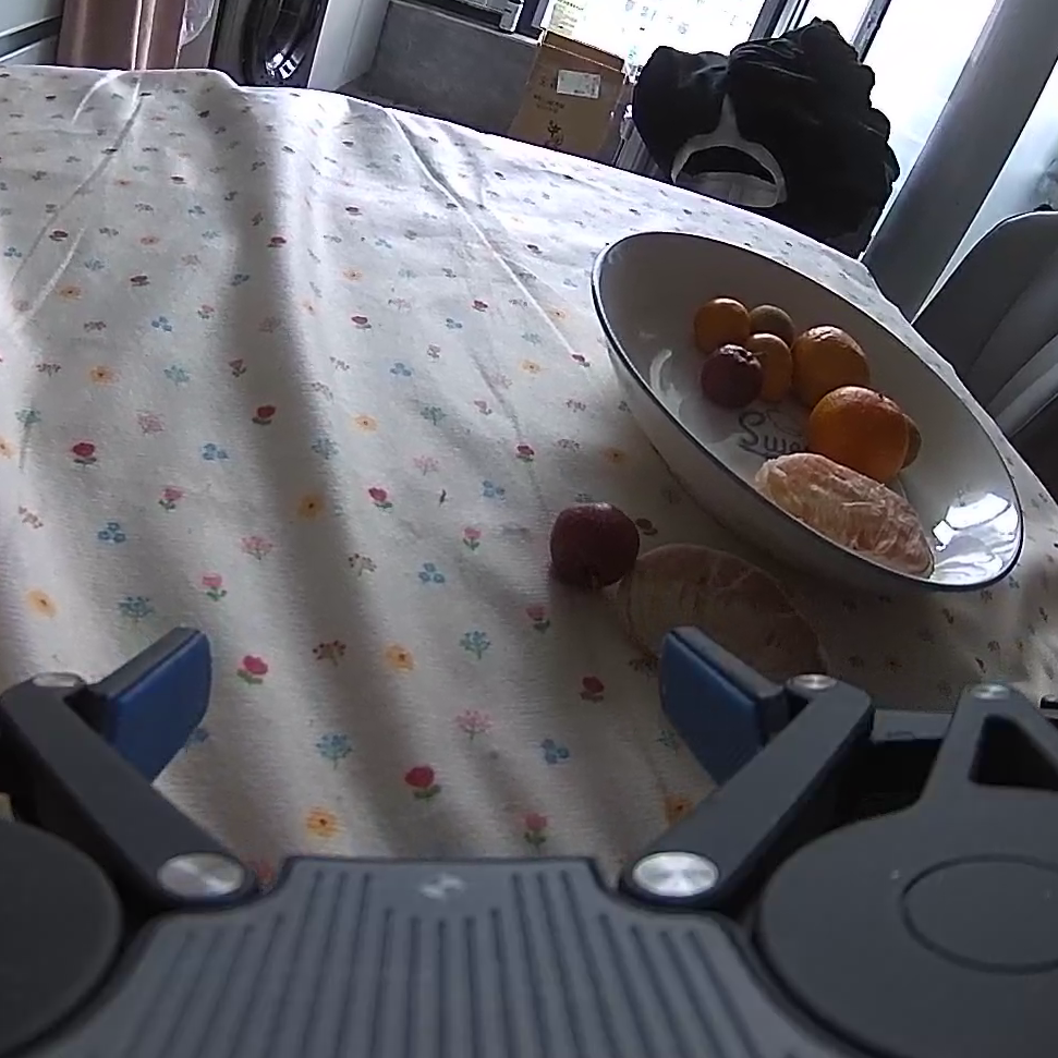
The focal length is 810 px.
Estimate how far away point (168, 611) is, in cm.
18.6
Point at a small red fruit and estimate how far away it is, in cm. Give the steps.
Position in the image: (594, 545)
Edge pixels: (549, 546), (640, 546)
Apparent span = 640 − 549 = 91 px
True span ≈ 2.6 cm
Depth = focal length × true span / apparent span = 810 × 2.6 / 91 = 23.1 cm
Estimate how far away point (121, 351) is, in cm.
24.7
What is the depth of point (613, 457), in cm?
28.4
